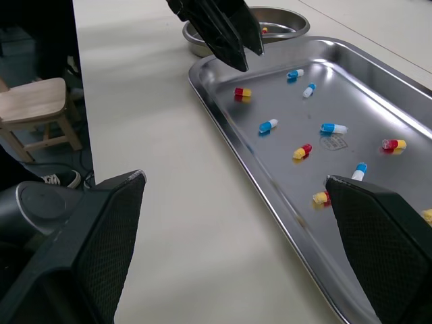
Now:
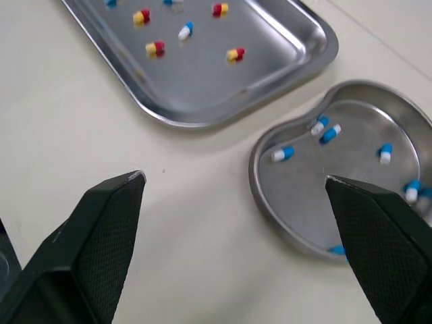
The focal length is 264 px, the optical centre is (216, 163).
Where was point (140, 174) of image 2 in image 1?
on the gripper
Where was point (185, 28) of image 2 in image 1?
[359, 172]
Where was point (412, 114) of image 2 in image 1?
out of view
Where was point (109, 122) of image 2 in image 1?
[277, 310]
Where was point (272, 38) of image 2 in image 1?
out of view
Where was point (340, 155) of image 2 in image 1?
out of view
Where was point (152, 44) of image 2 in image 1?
[323, 195]
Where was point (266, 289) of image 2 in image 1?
out of view
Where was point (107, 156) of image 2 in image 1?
out of view
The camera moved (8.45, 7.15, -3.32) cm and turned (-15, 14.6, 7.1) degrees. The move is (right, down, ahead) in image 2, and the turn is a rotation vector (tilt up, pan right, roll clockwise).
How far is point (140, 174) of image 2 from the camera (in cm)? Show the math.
Match in image 1: it moves with the camera, so can't triangulate
Depth ≈ 9.9 cm
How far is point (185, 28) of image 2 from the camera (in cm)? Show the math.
Match in image 1: (359, 172)
Lens distortion: small
Corrected for the turn = (359, 172) rotated by (15, -14.6, -7.1) degrees = (280, 91)
Shift in x = 280 - 185 = 95 px
Pixels from centre = 280 - 216 = 64 px
Depth = (focal length * move right - pixels from centre * move ahead) / shift = (264 * 8.45 - 64 * (-3.32)) / 95 = (2230.8 - (-212.48)) / 95 = 2443.28 / 95 = 25.7 cm
